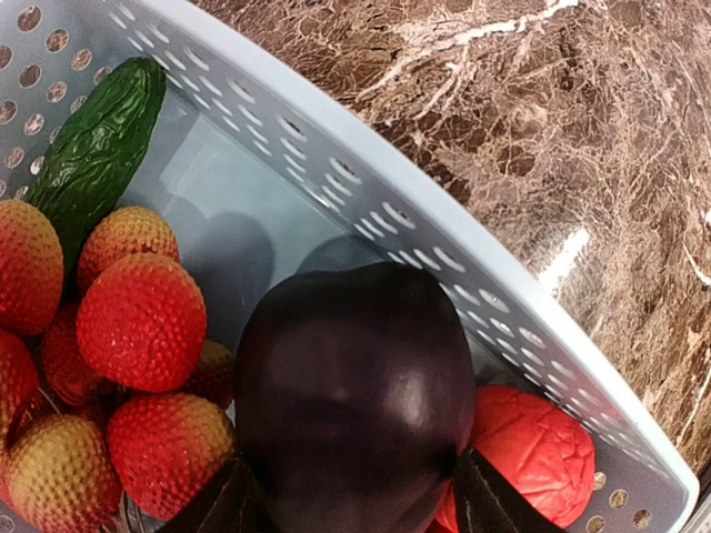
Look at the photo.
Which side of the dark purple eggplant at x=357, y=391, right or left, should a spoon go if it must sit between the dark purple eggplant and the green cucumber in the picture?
left

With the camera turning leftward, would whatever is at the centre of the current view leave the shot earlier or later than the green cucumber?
earlier

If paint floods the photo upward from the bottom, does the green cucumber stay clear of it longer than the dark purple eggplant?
yes

